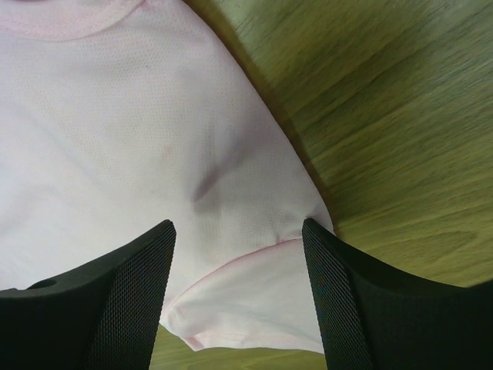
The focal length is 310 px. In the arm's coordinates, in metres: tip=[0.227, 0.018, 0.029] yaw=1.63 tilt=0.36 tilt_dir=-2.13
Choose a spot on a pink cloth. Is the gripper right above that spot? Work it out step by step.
Pink cloth: pixel (135, 126)
Where the gripper would land: (245, 209)
Offset right in the image ≈ -0.054 m
Offset up in the image ≈ 0.041 m
Image right, in the arm's axes = (cos(yaw), sin(yaw)) = (cos(1.63), sin(1.63)) = (-0.059, 0.998)
Image up, in the arm's axes = (-sin(yaw), cos(yaw)) = (-0.998, -0.059)
Move = offset right × image right + offset up × image up = -0.054 × (-0.059, 0.998) + 0.041 × (-0.998, -0.059) = (-0.038, -0.056) m
Target = tip + move = (0.227, 0.018) + (-0.038, -0.056) = (0.189, -0.038) m
Distance to move = √((-0.038)² + (-0.056)²) = 0.068 m
Lined up (within 0.02 m)? 0.068 ≥ 0.02, so no
